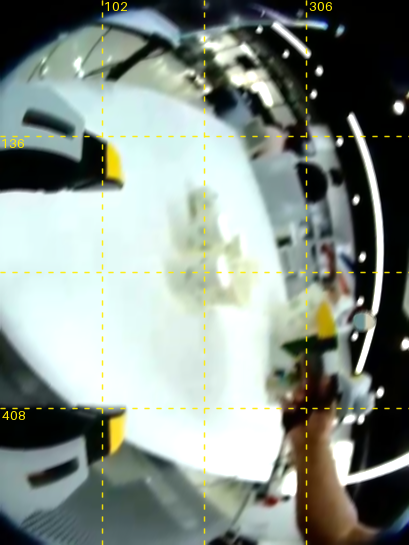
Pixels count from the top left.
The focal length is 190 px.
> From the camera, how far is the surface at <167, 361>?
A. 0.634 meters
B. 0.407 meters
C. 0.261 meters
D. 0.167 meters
C
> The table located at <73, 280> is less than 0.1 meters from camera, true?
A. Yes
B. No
B
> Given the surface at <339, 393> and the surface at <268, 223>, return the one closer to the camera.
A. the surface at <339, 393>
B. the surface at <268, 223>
A
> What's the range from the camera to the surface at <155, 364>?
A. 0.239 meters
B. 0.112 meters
A
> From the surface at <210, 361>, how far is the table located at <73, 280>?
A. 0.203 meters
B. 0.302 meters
B
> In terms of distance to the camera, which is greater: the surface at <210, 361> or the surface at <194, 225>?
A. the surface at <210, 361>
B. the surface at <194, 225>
A
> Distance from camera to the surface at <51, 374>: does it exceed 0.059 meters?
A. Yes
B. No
A
